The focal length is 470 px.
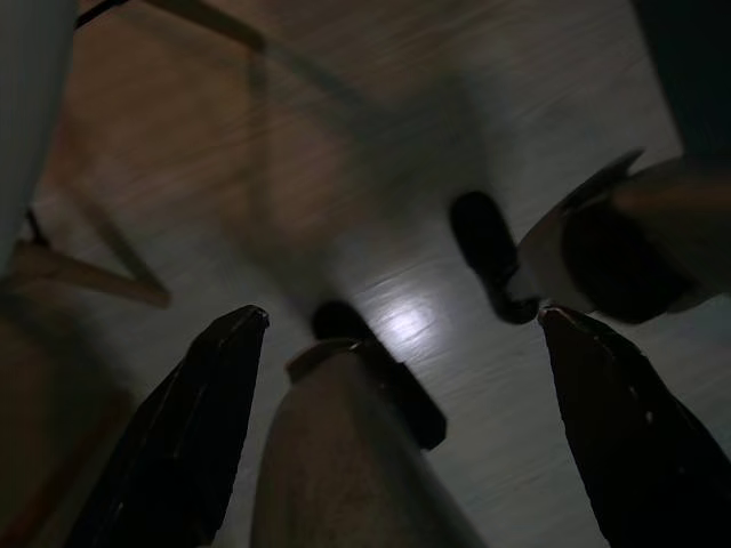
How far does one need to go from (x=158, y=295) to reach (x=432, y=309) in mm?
350

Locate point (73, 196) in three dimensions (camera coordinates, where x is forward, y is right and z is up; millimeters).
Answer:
(569, -364, 93)

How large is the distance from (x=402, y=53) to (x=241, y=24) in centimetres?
20.1

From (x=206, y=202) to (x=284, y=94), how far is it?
0.549 feet

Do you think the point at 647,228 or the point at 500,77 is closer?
the point at 647,228

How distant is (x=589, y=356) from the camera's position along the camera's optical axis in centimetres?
8.8

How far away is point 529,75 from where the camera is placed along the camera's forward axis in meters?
0.601

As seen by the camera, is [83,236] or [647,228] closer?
[647,228]

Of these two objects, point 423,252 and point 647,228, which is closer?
point 647,228

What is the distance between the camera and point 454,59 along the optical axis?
59.3 centimetres

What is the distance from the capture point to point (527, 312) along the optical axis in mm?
617

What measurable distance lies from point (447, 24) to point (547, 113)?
6.80 inches

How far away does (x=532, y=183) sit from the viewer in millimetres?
610

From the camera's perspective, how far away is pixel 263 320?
0.358ft

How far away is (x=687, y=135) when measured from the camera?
1.950 ft

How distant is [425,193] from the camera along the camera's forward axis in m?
0.603

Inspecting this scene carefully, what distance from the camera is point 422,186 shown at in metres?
0.602

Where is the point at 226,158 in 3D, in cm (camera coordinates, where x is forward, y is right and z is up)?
(57.9, -17.8, 14.3)

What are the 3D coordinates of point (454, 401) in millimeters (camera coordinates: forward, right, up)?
(630, 114, -174)

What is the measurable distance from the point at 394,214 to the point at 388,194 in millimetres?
26

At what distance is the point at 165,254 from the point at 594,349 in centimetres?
58.0
